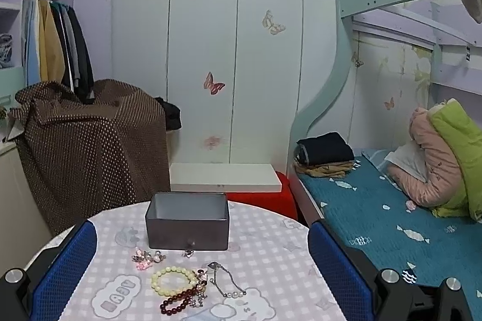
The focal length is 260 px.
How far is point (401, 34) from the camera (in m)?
1.267
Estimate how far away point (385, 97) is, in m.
1.437
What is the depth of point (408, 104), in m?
1.427
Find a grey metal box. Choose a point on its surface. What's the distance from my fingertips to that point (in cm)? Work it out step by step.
Where the fingertips would meet: at (204, 220), depth ~ 12.9 cm
Grey metal box: at (180, 220), depth ~ 42.1 cm
Forward = object depth - fingertip depth = 42.1 - 12.9 = 29.2 cm
Right of the fingertips ~ -3.7 cm
Down from the fingertips ~ 8.4 cm
Straight-line distance = sqrt(forward**2 + right**2 + down**2) = sqrt(29.2**2 + (-3.7)**2 + 8.4**2) = 30.6 cm
